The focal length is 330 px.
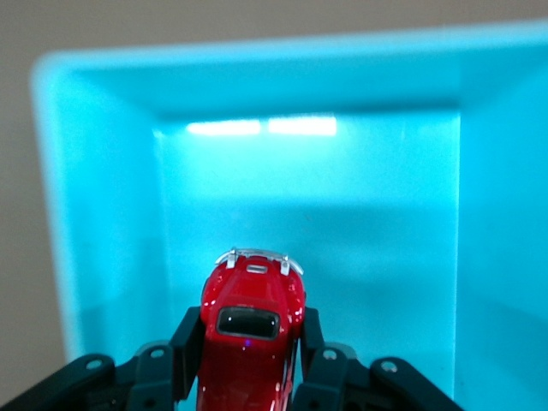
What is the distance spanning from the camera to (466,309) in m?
0.234

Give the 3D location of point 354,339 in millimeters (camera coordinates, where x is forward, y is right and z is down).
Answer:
(253, 60, 102)

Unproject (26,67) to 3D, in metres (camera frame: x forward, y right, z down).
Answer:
(0.240, -0.182, -0.102)

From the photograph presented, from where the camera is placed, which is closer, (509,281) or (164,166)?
(509,281)

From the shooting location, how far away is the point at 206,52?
5.41 inches

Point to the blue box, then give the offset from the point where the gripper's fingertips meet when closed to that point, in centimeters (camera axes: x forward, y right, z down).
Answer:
(103,223), offset (1.6, -8.4, -5.1)

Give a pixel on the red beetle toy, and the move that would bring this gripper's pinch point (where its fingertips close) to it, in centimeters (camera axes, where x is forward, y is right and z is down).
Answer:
[250,329], offset (-3.5, 0.1, -1.2)

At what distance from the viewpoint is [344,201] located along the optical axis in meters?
0.242

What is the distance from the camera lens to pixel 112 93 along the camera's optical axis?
0.582 feet

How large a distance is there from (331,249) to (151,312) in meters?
0.135

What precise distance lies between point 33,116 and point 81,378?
22.1 centimetres

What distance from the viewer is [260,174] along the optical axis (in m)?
0.242

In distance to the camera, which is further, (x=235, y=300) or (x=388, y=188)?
(x=388, y=188)

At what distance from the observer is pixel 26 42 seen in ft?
0.780

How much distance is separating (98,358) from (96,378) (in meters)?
0.012

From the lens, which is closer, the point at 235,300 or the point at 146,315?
the point at 235,300

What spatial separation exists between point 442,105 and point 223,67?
0.505ft

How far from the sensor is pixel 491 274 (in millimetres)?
207

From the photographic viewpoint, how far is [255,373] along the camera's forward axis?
0.412ft
